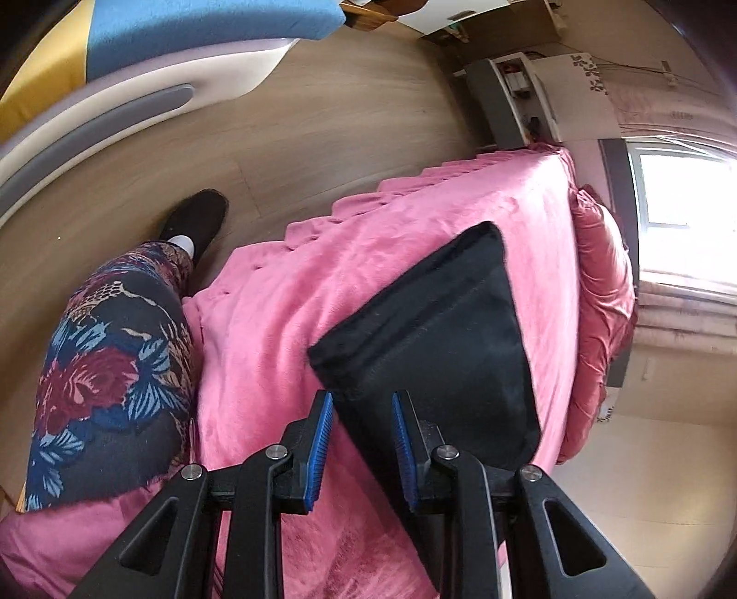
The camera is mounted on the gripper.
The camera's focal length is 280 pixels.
Let me know the depth of the black shoe at 193,221. (in cm) 42.7
Depth to the pants at 438,341, please. (in cm) 17.4
Estimate the real-world distance between the pants at 438,341 and the black shoe at 193,221. (in cm) 47.6
Need depth of point 597,242 from the camera. (in cm) 79.2
